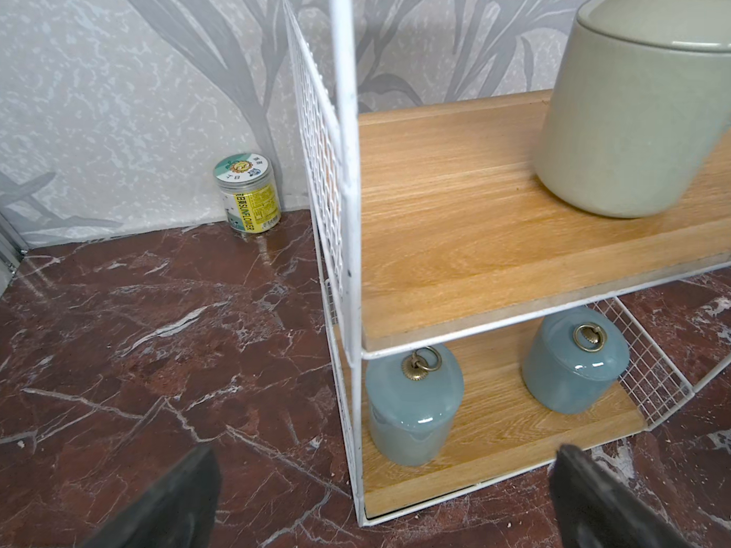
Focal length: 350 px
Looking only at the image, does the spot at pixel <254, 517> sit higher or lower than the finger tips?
Lower

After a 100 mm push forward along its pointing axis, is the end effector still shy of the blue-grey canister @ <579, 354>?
Yes

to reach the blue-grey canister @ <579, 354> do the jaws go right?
Yes

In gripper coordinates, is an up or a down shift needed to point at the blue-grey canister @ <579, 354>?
Down

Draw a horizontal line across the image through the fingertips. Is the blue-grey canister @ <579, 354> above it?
Yes

